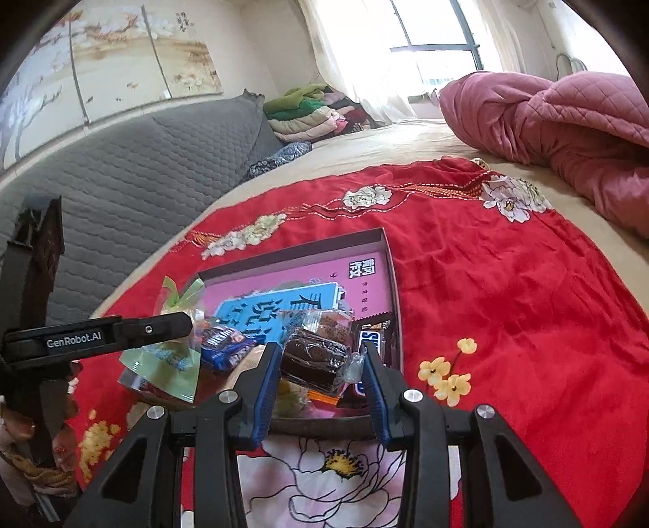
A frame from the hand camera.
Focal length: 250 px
Which one is closer up, the surface at (x=504, y=321) or the surface at (x=301, y=215)? The surface at (x=504, y=321)
Which one is closer up, the surface at (x=454, y=376) or the surface at (x=319, y=196)? The surface at (x=454, y=376)
Which one is closer up, the surface at (x=128, y=163) or the surface at (x=343, y=364)? The surface at (x=343, y=364)
Camera distance of the surface at (x=366, y=169)? Measure in centimetres. 57.2cm
How far off is the surface at (x=128, y=163) from the surface at (x=366, y=169)? Measure in centimetres. 85.5cm
how far is it the surface at (x=301, y=215) to the surface at (x=319, y=196)
Measure in centimetres. 9.0cm
